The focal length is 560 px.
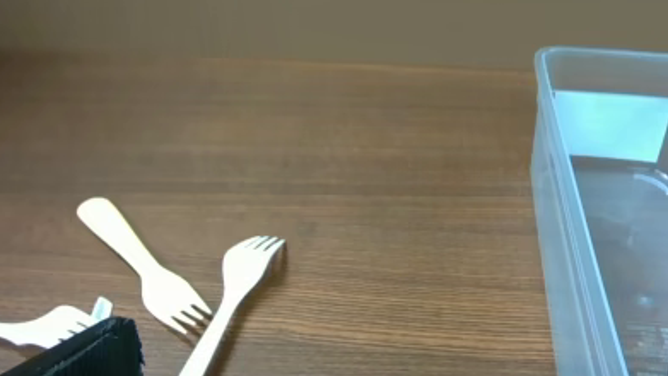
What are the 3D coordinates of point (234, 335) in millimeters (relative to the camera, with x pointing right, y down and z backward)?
(-52, 80, -318)

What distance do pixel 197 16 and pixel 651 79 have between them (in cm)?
46.3

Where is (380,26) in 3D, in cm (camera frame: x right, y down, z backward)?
(5.0, -17.3, -58.3)

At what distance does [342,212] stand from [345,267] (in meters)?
0.05

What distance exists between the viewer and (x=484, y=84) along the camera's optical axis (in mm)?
554

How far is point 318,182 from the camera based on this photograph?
1.416 feet

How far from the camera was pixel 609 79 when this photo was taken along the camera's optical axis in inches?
15.00

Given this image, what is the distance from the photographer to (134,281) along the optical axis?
0.36 metres

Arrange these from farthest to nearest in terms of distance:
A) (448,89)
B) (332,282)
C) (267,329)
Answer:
(448,89) → (332,282) → (267,329)

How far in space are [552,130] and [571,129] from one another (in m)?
0.13

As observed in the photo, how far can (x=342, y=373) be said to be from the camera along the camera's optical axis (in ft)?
0.96

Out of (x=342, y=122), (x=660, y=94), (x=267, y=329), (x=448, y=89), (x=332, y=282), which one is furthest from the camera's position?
(x=448, y=89)

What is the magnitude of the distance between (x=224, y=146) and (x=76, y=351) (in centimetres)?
40.4

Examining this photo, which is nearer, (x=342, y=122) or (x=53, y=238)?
(x=53, y=238)

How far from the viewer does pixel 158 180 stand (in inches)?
17.57

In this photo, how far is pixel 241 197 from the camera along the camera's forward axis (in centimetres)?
42.1

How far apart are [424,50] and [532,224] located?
0.28 m

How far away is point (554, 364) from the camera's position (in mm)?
284

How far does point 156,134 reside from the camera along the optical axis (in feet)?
1.65

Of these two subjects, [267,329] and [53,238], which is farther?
[53,238]

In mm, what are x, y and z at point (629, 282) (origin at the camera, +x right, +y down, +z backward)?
(181, 59, -323)

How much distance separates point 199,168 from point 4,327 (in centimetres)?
17.1
